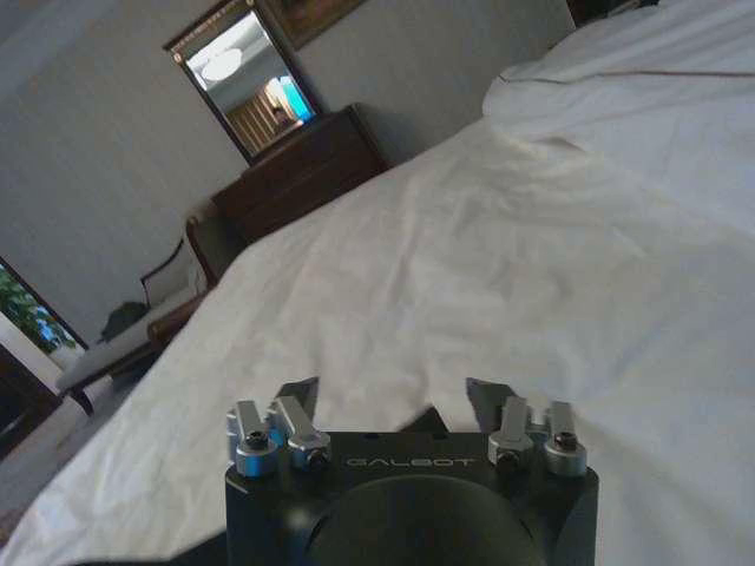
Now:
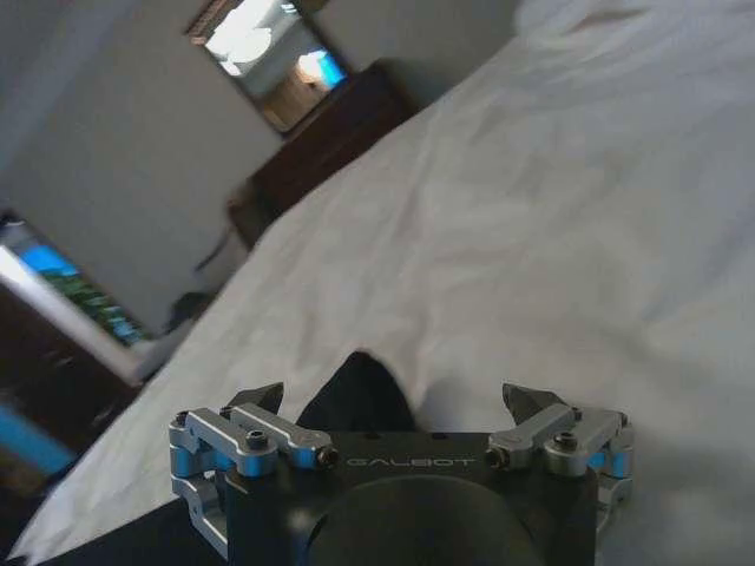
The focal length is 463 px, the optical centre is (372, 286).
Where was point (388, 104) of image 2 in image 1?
[356, 146]
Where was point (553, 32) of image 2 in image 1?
[517, 135]
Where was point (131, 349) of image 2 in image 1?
[54, 355]
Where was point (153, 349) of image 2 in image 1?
[82, 357]
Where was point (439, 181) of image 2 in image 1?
[426, 257]
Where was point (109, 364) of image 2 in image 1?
[27, 369]
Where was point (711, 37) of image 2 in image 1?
[629, 197]
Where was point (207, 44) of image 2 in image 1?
[186, 62]
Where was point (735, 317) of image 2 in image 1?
[625, 405]
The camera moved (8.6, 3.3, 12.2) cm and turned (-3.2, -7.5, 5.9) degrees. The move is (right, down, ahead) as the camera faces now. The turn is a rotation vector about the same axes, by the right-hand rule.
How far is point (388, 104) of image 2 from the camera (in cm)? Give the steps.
Same point in image 1: (356, 146)
Lens distortion: small
Corrected for the turn = (356, 146) rotated by (3.2, 7.5, -5.9) degrees = (401, 116)
Shift in x = 401 - 388 = 13 px
Pixels from centre = 401 - 372 = 29 px
Depth = (focal length * move right - pixels from centre * move ahead) / shift = (463 * 8.6 - 29 * 12.2) / 13 = (3981.8 - 353.8) / 13 = 3628 / 13 = 279.1 cm
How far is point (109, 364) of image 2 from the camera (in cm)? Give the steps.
Same point in image 1: (27, 369)
Lens distortion: small
Corrected for the turn = (27, 369) rotated by (3.2, 7.5, -5.9) degrees = (124, 366)
Shift in x = 124 - 109 = 15 px
Pixels from centre = 124 - 372 = -248 px
Depth = (focal length * move right - pixels from centre * move ahead) / shift = (463 * 8.6 - (-248) * 12.2) / 15 = (3981.8 - (-3025.6)) / 15 = 7007.4 / 15 = 467.2 cm
